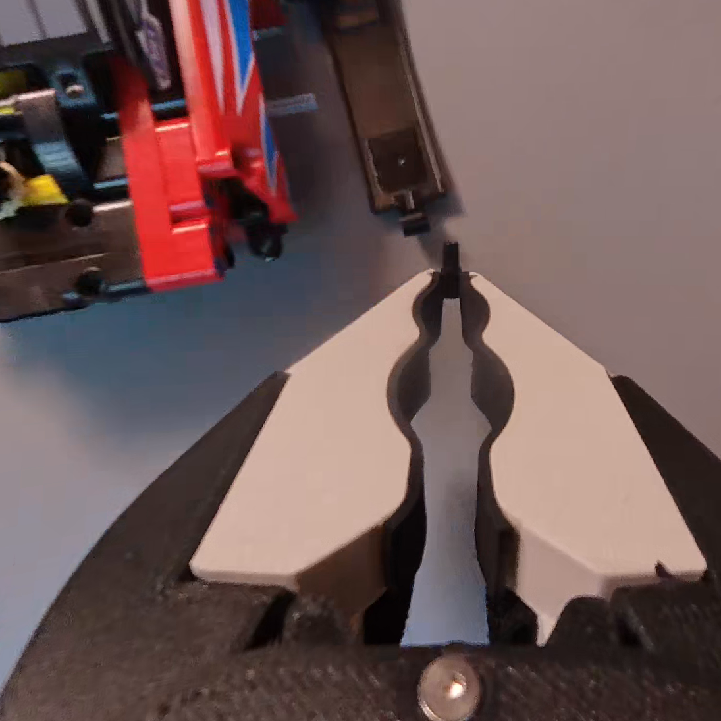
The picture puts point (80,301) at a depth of 13.5 centimeters.
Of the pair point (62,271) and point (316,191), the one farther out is point (316,191).
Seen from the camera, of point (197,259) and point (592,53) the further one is point (592,53).
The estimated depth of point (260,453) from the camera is 8.5 centimeters.
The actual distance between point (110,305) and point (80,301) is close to 5.2 centimeters.
